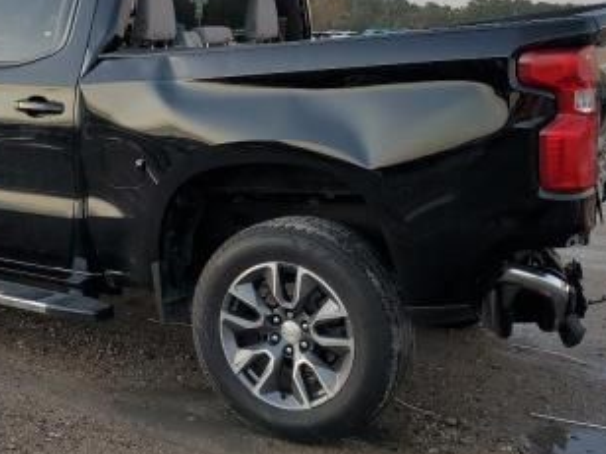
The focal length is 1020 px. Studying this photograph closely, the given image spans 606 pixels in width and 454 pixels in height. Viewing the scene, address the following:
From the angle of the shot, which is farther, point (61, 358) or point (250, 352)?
point (61, 358)

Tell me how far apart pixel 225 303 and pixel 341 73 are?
1.01 metres

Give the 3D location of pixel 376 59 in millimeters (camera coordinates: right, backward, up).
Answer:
(260, -3659, 596)

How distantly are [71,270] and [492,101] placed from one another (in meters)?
2.01

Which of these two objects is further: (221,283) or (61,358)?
(61,358)

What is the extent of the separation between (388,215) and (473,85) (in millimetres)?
561

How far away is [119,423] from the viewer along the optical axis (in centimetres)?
410

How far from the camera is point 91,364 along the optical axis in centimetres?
474

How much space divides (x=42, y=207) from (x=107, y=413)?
96 centimetres

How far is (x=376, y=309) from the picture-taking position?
3735 millimetres

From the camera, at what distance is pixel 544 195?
3.54 meters

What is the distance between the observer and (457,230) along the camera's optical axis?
3669mm

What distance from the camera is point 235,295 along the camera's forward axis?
4002mm

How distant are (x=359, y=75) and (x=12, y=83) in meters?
1.69

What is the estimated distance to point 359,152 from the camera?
12.2ft

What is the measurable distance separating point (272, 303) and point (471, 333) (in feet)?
5.84

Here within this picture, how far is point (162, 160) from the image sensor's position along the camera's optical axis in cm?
412

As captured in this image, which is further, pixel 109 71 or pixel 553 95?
pixel 109 71

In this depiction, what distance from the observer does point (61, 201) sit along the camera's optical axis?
4401mm

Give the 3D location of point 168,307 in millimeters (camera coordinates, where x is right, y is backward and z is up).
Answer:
(-576, -4356, -345)

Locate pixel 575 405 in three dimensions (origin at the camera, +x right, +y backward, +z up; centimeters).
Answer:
(116, -459, -76)
